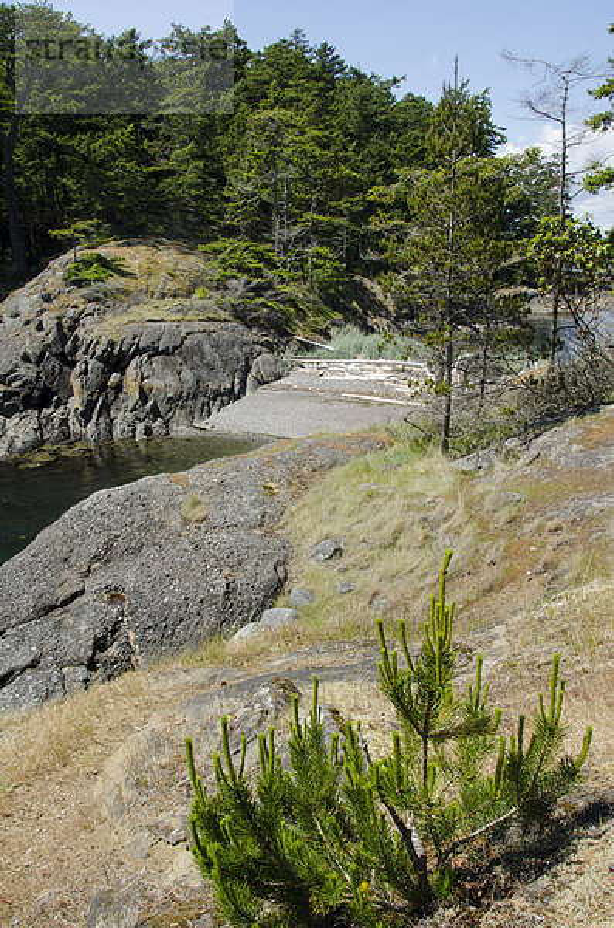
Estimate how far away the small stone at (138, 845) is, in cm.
398.8
